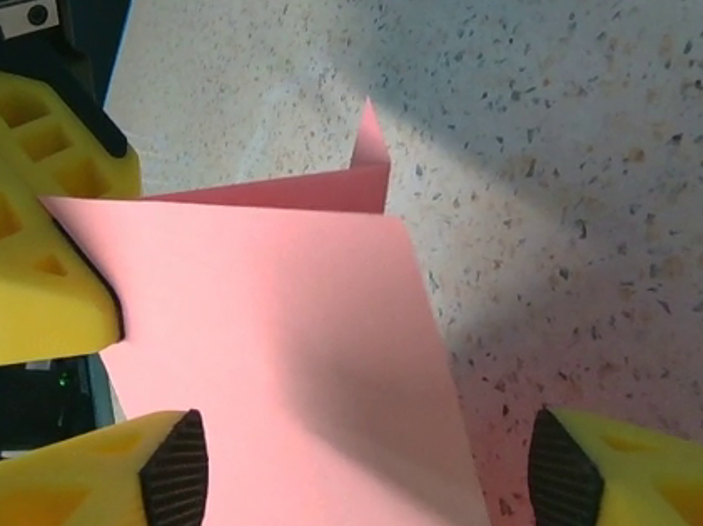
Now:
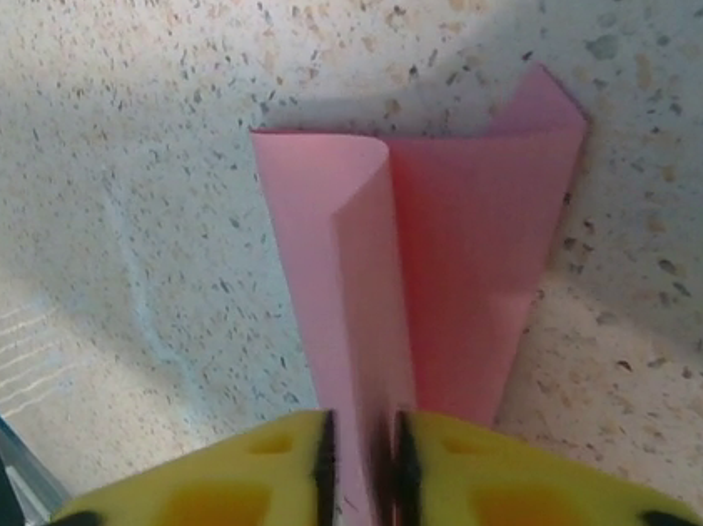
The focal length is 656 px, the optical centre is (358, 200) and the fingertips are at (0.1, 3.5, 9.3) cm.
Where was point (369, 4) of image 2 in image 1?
[675, 65]
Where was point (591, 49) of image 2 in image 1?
out of view
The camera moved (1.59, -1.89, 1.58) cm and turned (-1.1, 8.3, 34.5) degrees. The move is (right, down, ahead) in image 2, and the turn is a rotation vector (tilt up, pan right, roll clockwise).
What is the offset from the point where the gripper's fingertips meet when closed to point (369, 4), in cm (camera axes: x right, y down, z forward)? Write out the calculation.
In image 1: (675, 65)
Lens distortion: small
With the camera's turn undone = (675, 65) rotated by (1.1, -8.3, -34.5) degrees = (444, -64)
Disparity in x = 444 - 369 = 75 px
Pixels from centre = 444 - 358 = 86 px
Depth = (focal length * move right - pixels from centre * move ahead) / disparity = (656 * 1.59 - 86 * 1.58) / 75 = (1043.04 - 135.88) / 75 = 907.16 / 75 = 12.1 cm
Right of the camera = (x - centre x) * depth / focal length = (369 - 358) * 12.1 / 656 = 0.2 cm
Down from the camera = (y - centre y) * depth / focal length = (4 - 200) * 12.1 / 656 = -3.6 cm
Offset = (right, down, depth) - fingertips = (0.2, -3.6, 12.1) - (0.1, 3.5, 9.3) = (0.1, -7.1, 2.8) cm
Between the fingers? no
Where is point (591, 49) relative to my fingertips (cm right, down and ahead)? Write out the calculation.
In image 1: out of view, so can't triangulate
Estimated depth: about 9.2 cm
Right of the camera = (x - centre x) * depth / focal length = (591 - 358) * 9.2 / 656 = 3.3 cm
Down from the camera = (y - centre y) * depth / focal length = (49 - 200) * 9.2 / 656 = -2.1 cm
Offset = (right, down, depth) - fingertips = (3.3, -2.1, 9.2) - (0.1, 3.5, 9.3) = (3.2, -5.6, -0.1) cm
Between the fingers? no
